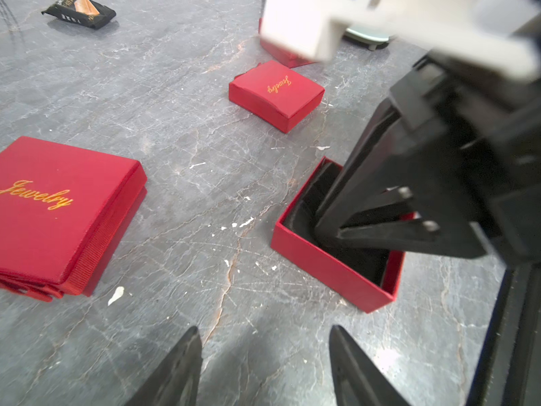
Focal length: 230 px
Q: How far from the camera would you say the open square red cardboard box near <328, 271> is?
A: 153mm
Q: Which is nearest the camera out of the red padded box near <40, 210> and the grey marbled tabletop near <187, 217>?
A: The red padded box
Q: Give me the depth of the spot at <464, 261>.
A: 196mm
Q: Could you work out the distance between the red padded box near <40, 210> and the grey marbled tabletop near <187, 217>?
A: 85mm
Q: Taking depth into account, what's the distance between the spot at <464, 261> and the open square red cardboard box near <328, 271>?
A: 133mm
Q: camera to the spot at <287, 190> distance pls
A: 212mm
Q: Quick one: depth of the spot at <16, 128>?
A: 205mm
